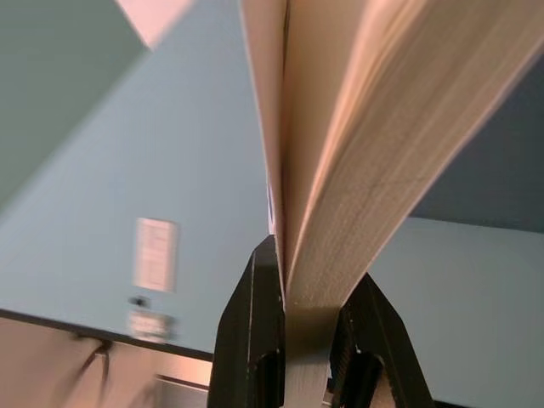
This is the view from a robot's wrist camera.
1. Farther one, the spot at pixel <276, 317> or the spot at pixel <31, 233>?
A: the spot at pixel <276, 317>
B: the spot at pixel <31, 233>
B
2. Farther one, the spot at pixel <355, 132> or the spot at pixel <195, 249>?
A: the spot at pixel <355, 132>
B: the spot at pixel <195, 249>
B
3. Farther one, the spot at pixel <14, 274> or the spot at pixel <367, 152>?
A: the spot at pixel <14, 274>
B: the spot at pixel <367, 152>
A
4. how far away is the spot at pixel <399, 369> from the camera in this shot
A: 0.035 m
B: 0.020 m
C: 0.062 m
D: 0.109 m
C
